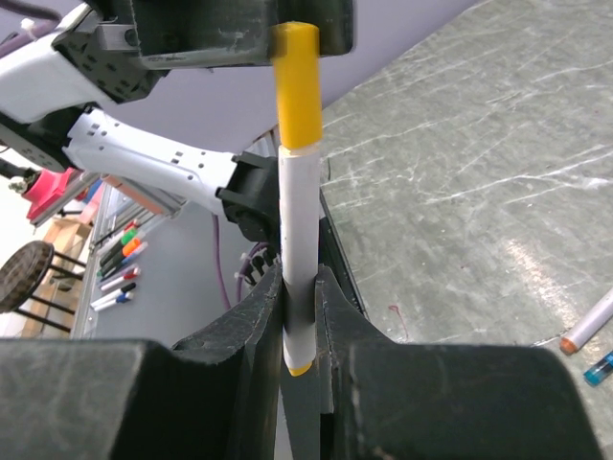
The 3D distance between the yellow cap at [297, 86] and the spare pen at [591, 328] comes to 328 mm.
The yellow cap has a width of 12 mm.
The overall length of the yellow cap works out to 31 mm.
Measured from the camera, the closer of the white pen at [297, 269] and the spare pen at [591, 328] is the white pen.
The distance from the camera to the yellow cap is 98 mm.
